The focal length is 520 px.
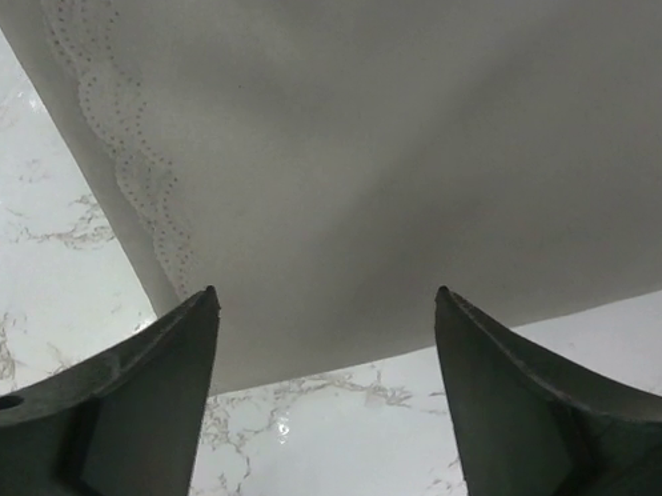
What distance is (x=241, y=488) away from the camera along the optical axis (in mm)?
310

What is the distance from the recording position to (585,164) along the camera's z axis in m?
0.212

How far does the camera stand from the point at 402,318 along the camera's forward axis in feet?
0.822

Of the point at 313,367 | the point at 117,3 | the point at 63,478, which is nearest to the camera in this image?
the point at 63,478

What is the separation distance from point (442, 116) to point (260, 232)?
0.092 metres

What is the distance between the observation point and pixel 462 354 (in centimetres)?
12.0

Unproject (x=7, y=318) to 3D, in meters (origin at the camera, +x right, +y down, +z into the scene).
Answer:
(-0.165, 0.036, 0.265)

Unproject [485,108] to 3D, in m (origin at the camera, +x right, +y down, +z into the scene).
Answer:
(0.061, -0.055, 0.204)

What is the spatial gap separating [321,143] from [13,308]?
180 millimetres

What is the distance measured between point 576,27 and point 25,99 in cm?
22.3

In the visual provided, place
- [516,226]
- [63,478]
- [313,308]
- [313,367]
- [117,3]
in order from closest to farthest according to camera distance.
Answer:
[63,478] → [117,3] → [516,226] → [313,308] → [313,367]

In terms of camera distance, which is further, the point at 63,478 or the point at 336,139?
the point at 336,139

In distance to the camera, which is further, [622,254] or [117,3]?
[622,254]

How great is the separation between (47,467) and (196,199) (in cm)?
17.3

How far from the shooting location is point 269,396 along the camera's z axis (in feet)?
0.918

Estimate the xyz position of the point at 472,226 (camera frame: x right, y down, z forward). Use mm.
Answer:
(61, -10, 226)

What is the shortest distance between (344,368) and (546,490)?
200 millimetres

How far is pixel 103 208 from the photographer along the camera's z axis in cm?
23.7

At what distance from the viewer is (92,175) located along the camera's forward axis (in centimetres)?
23.0

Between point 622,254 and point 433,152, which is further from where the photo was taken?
point 622,254

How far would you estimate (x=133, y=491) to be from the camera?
0.287ft

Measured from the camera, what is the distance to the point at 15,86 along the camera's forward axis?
0.704 ft
